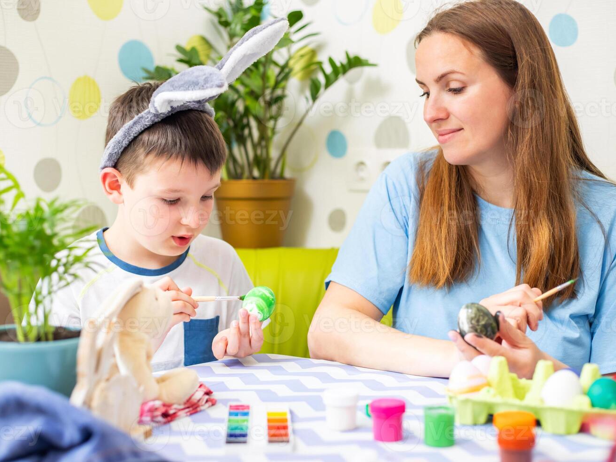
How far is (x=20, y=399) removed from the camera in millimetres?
559

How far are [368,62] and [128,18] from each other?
0.76 metres

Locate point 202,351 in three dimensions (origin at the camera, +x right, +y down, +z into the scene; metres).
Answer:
(-0.23, 0.27, 1.35)

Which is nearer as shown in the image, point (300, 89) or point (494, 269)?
point (494, 269)

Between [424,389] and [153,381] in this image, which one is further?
[424,389]

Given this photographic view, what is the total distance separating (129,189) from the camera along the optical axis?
4.05ft

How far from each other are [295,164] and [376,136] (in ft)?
1.11

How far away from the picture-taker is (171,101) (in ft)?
3.54

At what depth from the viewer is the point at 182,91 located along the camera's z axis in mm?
1046

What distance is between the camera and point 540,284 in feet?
3.91

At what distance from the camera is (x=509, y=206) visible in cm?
130

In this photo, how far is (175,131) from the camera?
120 cm

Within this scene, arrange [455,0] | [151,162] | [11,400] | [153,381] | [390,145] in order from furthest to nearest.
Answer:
[390,145] → [455,0] → [151,162] → [153,381] → [11,400]

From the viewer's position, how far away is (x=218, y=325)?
4.62 feet

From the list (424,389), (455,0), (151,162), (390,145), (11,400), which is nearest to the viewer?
(11,400)

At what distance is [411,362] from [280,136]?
137 centimetres

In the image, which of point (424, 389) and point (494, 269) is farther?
point (494, 269)

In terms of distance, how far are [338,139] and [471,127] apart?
0.93 m

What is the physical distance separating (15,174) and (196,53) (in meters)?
0.66

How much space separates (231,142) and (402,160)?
0.86 meters

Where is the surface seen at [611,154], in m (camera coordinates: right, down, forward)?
(0.84, -0.21, 1.68)

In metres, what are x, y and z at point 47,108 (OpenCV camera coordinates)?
(-0.70, -0.33, 1.63)

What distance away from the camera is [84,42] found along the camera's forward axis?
173 cm
